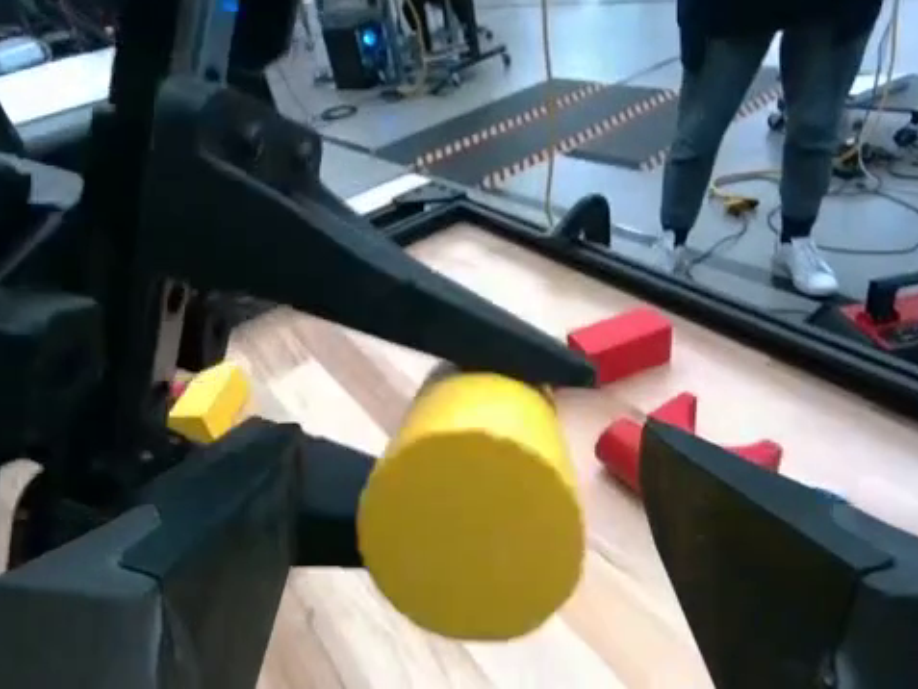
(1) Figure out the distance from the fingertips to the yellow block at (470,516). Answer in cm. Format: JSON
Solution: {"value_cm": 3.1}
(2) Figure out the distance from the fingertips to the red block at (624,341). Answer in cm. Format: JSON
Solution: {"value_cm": 32.0}
